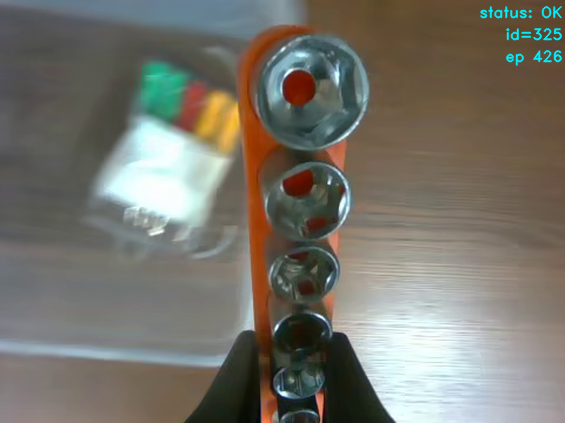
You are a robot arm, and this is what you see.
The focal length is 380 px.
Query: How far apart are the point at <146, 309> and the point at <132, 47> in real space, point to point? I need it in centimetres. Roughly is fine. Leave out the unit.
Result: 19
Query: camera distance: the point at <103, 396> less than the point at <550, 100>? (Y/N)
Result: N
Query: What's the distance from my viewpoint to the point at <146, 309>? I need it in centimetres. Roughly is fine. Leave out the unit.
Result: 29
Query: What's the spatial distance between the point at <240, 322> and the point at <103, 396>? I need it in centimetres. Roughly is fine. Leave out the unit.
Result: 13
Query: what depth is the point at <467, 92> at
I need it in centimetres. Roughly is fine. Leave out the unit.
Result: 26
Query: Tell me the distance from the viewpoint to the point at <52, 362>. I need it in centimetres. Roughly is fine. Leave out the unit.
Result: 30
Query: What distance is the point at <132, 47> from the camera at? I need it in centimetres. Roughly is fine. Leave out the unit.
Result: 25
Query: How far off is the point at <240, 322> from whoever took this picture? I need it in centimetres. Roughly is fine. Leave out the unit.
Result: 30
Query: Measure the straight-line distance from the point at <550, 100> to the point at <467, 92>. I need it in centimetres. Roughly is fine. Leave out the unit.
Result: 6
